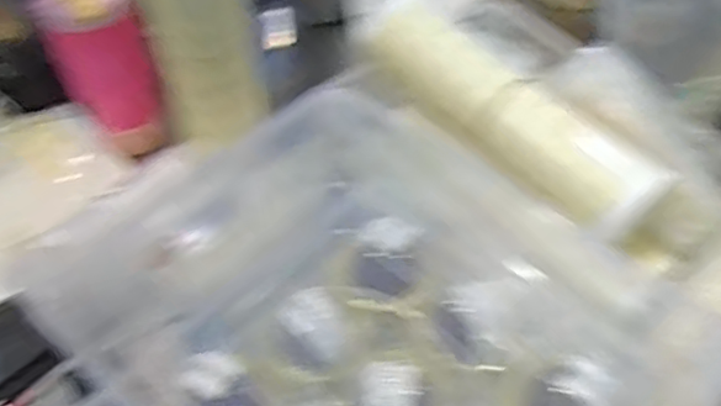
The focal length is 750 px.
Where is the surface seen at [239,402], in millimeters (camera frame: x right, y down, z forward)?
(-84, 140, 525)

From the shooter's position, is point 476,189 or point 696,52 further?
point 696,52

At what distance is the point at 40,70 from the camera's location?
0.935 metres

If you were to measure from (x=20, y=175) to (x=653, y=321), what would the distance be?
2.338 ft

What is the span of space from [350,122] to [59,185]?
44.6 centimetres

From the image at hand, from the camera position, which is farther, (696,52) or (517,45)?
(696,52)

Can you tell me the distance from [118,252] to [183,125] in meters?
0.186

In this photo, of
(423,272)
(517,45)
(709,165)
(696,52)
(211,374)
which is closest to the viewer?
(211,374)

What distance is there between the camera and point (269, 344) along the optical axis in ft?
1.896

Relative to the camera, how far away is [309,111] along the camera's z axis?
60.7cm

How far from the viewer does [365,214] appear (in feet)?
2.010

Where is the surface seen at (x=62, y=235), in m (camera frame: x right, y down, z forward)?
(-0.291, 0.031, 0.730)

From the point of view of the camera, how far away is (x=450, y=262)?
604mm

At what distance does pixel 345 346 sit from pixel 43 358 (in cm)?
34.0

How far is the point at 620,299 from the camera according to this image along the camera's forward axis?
675 mm

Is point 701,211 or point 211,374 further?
point 701,211

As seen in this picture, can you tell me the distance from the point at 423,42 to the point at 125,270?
1.212ft

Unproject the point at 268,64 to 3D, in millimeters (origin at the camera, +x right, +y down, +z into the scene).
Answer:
(-135, -202, 1093)

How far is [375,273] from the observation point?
616 millimetres

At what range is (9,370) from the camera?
0.718 metres

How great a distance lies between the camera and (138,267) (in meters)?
0.724

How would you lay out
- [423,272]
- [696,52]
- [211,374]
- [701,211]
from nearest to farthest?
[211,374] → [423,272] → [701,211] → [696,52]

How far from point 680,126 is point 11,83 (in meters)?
0.803
